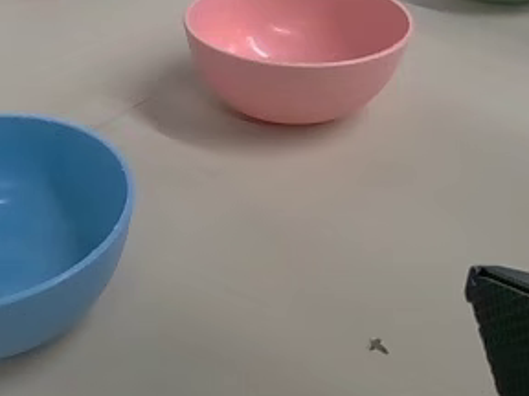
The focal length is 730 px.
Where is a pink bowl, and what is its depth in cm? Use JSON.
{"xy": [291, 66], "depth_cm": 37.1}
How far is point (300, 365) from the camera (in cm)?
29.3
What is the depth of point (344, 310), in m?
0.316
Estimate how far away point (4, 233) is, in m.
0.349
